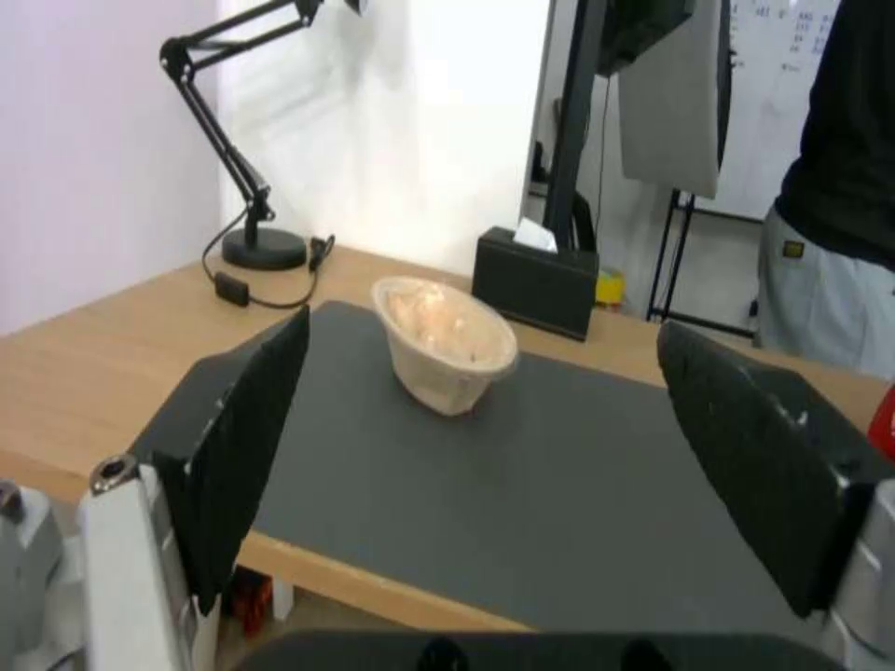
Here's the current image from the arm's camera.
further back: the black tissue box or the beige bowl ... the black tissue box
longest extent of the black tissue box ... 194 mm
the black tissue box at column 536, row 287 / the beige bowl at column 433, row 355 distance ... 350 mm
